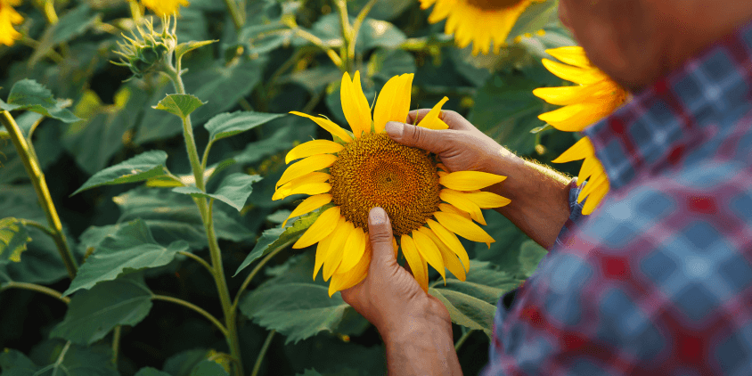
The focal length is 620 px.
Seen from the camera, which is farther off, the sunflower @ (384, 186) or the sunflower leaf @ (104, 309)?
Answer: the sunflower leaf
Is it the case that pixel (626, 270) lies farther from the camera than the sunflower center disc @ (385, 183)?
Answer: no
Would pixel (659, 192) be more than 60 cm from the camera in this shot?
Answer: no
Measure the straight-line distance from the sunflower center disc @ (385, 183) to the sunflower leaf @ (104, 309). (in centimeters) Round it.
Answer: Around 36 cm, point to point.
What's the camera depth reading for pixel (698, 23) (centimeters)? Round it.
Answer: About 36 cm from the camera.
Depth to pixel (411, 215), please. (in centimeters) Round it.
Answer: 57 cm, roughly.
